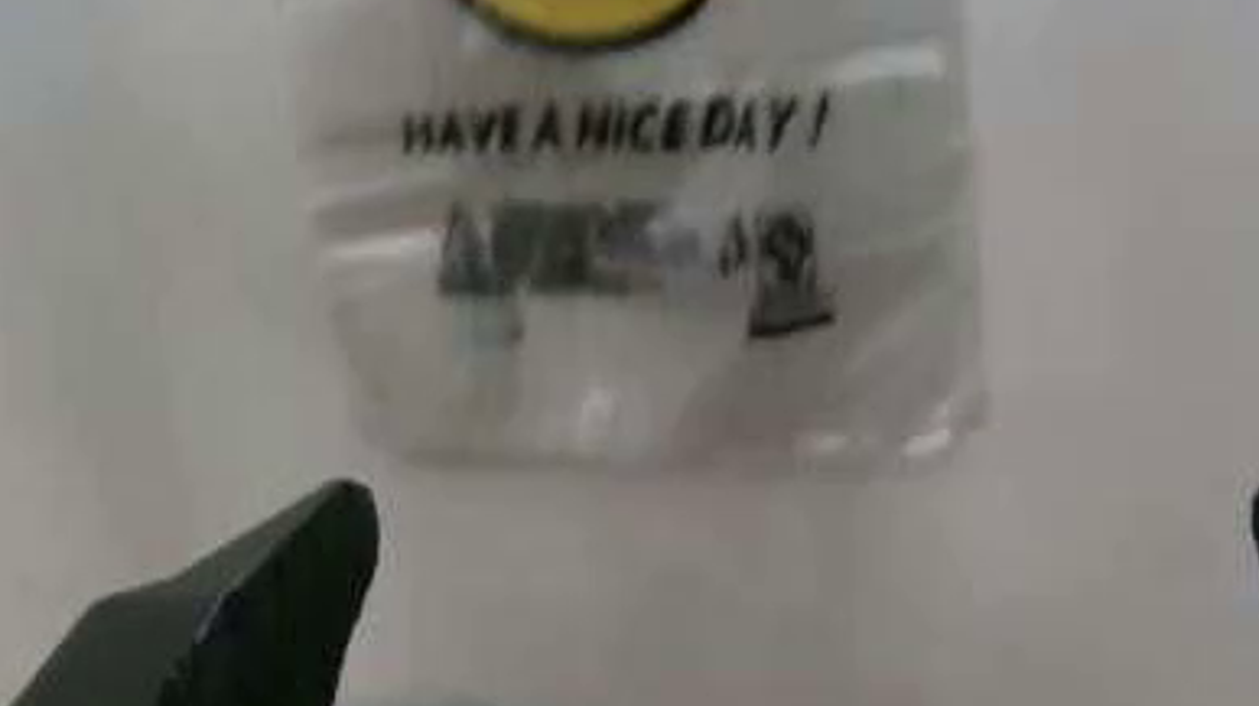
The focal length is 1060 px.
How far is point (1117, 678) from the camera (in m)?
0.483
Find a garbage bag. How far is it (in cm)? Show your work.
Position in the image: (636, 135)
Edge pixels: (292, 104), (965, 72)
Size in pixels = √((965 − 292)² + (104 − 72)²) = 674 px
True size ≈ 29.9 cm
Distance from the camera = focal length × true size ÷ size in pixels = 1060 × 29.9 ÷ 674 = 47.0 cm
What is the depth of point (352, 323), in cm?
51.9
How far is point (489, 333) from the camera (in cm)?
50.2
